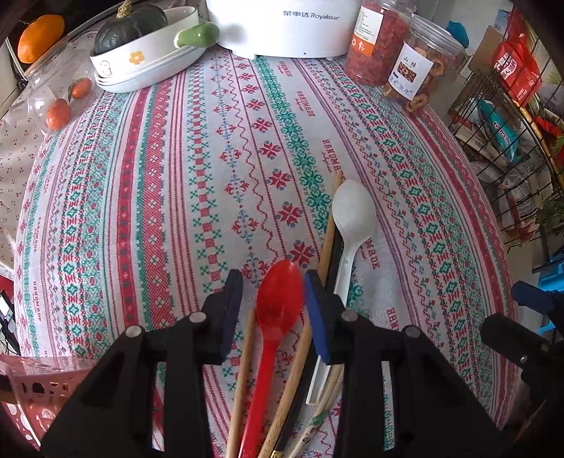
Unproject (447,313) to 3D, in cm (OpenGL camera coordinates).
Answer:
(13.8, -7.2, -11.7)

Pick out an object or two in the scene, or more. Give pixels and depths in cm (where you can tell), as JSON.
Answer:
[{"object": "red plastic spoon", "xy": [278, 310], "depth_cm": 11.5}, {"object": "white spoon", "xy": [352, 218], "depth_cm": 13.3}, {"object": "squash", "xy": [124, 32]}, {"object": "pink perforated basket", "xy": [25, 387]}, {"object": "white Royalstar pot", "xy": [289, 25]}, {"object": "patterned tablecloth", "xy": [176, 197], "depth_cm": 14.6}]

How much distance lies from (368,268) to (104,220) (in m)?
0.202

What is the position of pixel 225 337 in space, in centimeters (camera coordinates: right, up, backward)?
(-1.7, -4.3, -7.1)

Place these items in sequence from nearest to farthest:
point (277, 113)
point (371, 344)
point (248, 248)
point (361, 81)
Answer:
point (371, 344) < point (248, 248) < point (277, 113) < point (361, 81)

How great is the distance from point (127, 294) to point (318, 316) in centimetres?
12.6

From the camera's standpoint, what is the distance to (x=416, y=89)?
0.157m

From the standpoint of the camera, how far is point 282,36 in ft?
0.571

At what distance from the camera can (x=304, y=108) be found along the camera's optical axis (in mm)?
184

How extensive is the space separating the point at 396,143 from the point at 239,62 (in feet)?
0.679

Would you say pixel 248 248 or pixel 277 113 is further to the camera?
pixel 277 113

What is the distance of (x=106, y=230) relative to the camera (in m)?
0.133

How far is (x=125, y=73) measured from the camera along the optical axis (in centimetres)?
15.4

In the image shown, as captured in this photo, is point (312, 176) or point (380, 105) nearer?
point (312, 176)

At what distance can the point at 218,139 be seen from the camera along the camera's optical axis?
0.547 feet

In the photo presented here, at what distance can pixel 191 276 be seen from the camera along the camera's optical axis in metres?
0.128

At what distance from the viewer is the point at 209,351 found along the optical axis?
62 mm

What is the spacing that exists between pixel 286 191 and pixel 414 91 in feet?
0.598
